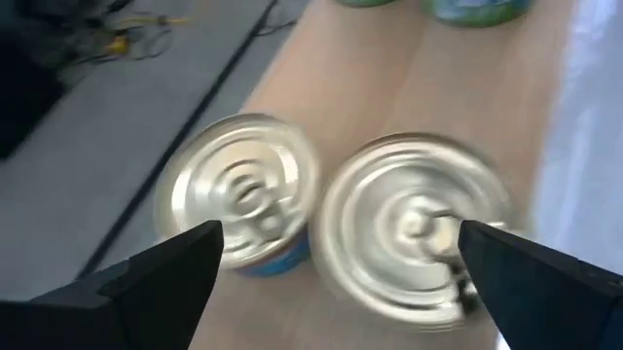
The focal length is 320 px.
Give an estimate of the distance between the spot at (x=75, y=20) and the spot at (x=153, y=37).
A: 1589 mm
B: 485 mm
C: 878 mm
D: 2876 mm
C: 878 mm
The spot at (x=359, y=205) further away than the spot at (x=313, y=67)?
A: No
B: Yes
A: No
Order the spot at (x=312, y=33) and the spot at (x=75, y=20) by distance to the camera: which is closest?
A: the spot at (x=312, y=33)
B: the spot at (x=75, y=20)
A: the spot at (x=312, y=33)
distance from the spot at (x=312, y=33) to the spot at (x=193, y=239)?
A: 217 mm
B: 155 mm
A: 217 mm
